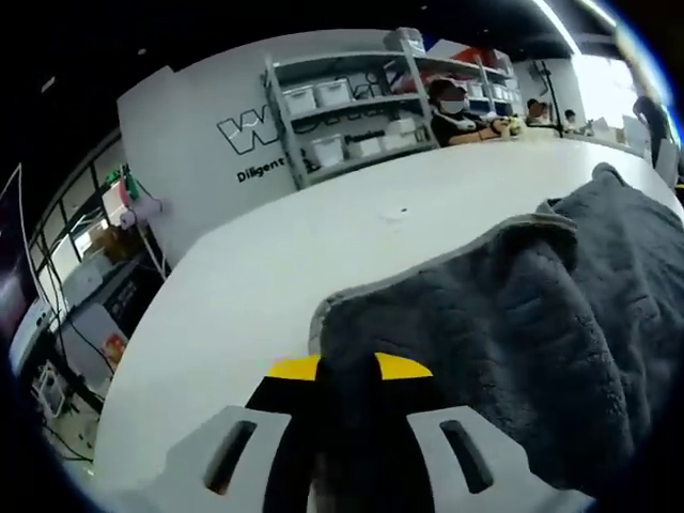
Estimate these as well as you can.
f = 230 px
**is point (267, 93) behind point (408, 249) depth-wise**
Yes

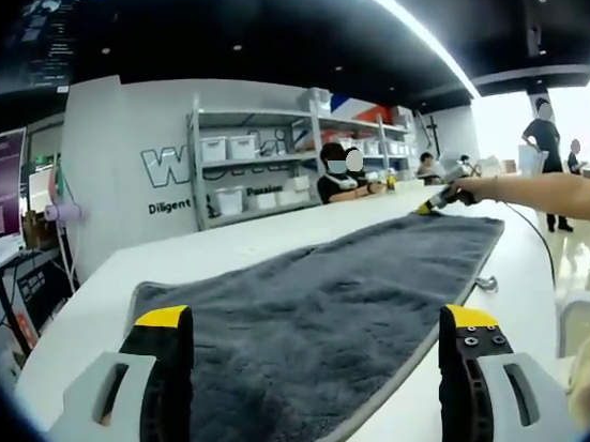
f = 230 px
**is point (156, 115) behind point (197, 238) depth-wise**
Yes

